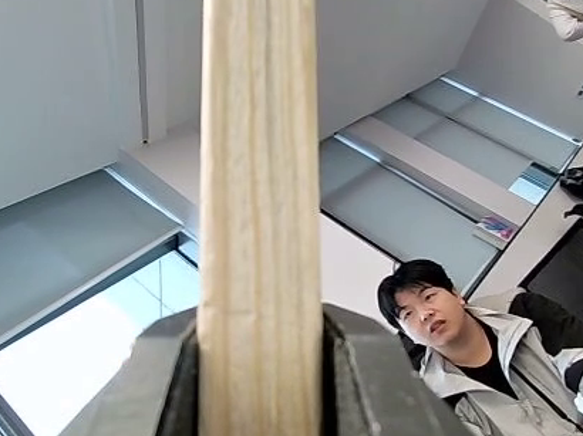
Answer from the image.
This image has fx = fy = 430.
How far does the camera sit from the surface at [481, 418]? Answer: 0.989 metres
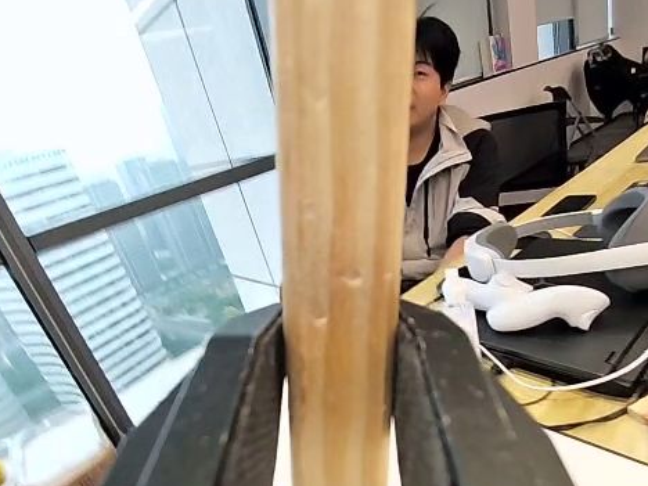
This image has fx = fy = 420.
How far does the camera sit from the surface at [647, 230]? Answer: 0.493 metres
